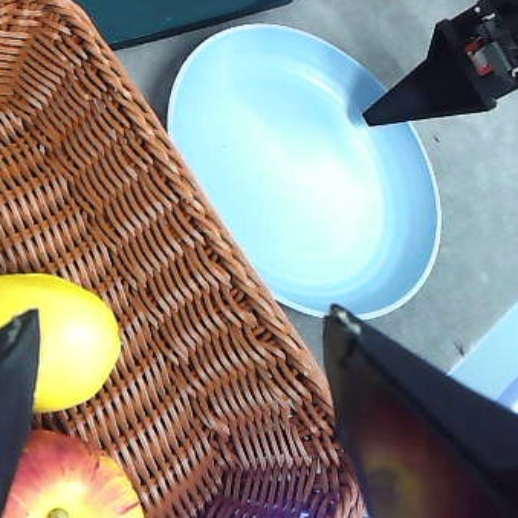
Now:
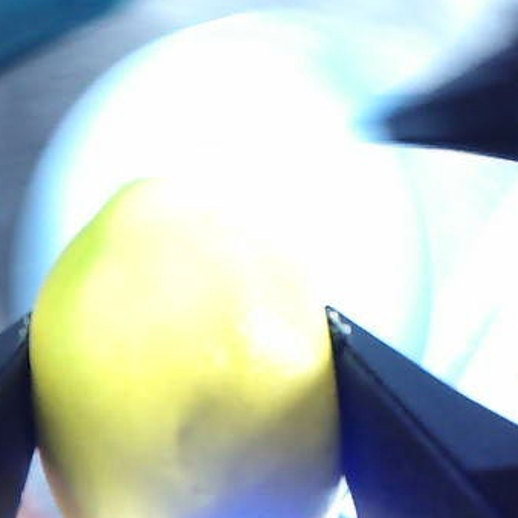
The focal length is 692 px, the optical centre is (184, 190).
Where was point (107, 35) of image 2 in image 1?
[288, 19]
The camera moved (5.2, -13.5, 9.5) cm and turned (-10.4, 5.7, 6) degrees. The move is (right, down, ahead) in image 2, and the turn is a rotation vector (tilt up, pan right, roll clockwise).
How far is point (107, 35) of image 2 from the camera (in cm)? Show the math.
In image 1: (288, 19)
Lens distortion: small
Without the rotation = (288, 19) rotated by (10.4, -5.7, -6) degrees = (197, -127)
Parallax in y = -127 - 35 = -162 px
Pixels from centre = -127 - 190 = -317 px
Depth = (focal length * move down - pixels from centre * move ahead) / parallax = (692 * (-13.5) - (-317) * 9.5) / (-162) = (-9342 - (-3011.5)) / (-162) = -6330.5 / (-162) = 39.1 cm
